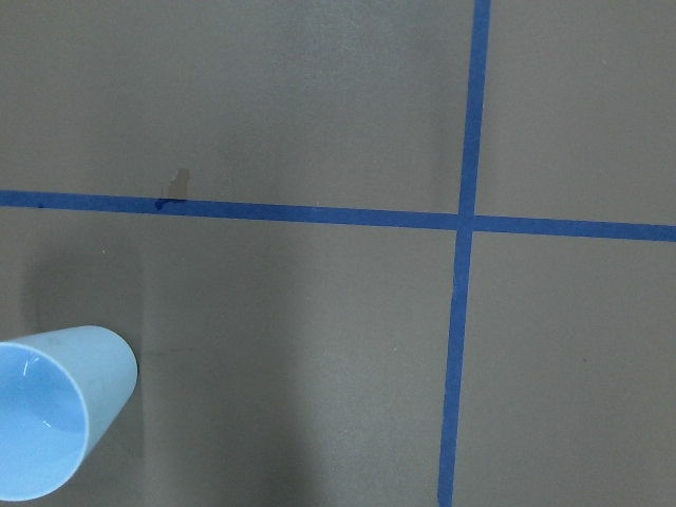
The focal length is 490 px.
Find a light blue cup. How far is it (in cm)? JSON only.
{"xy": [53, 416], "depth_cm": 29.5}
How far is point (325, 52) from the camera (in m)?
0.295
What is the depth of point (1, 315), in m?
0.308
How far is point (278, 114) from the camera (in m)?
0.298
